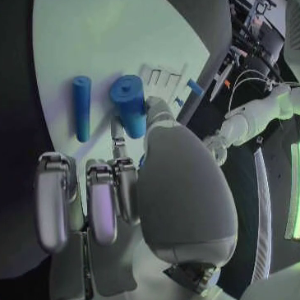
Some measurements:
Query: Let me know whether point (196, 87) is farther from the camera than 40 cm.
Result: no
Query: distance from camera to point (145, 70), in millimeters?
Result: 122 mm
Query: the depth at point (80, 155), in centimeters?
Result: 12.5 cm
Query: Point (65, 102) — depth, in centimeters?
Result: 7.1 cm
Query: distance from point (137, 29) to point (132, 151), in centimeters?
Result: 20.4 cm
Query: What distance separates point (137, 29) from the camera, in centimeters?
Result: 7.9 cm
